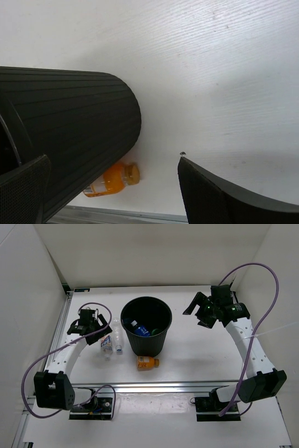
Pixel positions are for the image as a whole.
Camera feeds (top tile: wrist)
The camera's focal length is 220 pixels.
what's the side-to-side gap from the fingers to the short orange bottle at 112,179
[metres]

0.014 m to the left.

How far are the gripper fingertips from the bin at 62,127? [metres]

Approx. 0.107 m.

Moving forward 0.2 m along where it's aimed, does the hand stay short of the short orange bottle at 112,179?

No.

